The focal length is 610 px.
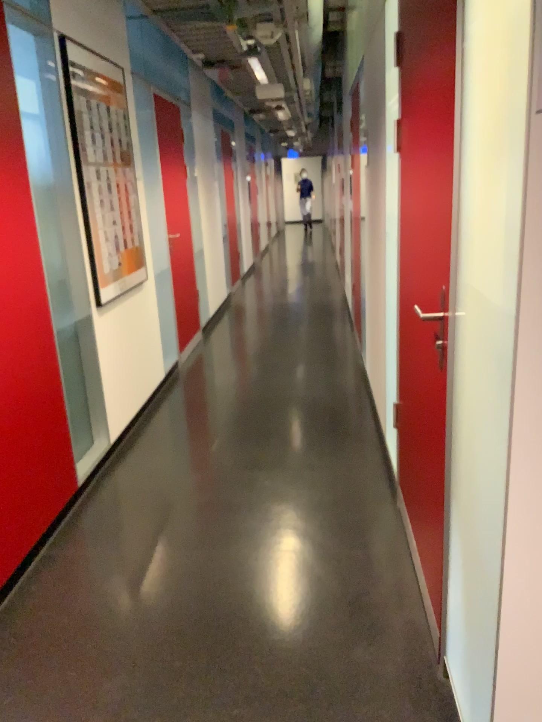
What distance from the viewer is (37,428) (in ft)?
8.03

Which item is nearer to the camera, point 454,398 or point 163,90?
point 454,398

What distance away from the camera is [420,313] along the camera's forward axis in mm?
2113

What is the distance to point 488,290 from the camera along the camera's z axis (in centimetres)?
116

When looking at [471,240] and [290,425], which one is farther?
[290,425]

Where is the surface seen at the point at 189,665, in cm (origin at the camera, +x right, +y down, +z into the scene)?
(-25, 96, 187)

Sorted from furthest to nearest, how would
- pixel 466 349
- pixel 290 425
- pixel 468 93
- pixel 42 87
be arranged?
pixel 290 425
pixel 42 87
pixel 466 349
pixel 468 93

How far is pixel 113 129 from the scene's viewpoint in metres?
3.44

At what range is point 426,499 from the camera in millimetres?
2217

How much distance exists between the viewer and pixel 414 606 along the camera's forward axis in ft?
6.84

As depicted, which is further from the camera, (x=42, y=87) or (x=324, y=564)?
(x=42, y=87)

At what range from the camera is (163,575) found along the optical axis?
231 cm

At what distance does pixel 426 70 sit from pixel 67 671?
2103 mm

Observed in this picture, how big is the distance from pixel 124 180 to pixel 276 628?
8.77 feet

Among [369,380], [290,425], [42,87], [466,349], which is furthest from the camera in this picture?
[369,380]

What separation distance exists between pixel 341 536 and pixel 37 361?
143 centimetres

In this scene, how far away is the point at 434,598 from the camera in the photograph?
210 centimetres

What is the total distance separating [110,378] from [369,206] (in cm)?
184

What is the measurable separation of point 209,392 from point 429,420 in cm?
244

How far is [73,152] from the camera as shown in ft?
9.82

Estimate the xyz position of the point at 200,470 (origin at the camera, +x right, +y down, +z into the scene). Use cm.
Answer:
(-36, 62, 317)

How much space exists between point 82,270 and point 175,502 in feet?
4.04

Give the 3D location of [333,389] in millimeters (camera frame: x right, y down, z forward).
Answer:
(447, 255, 4285)
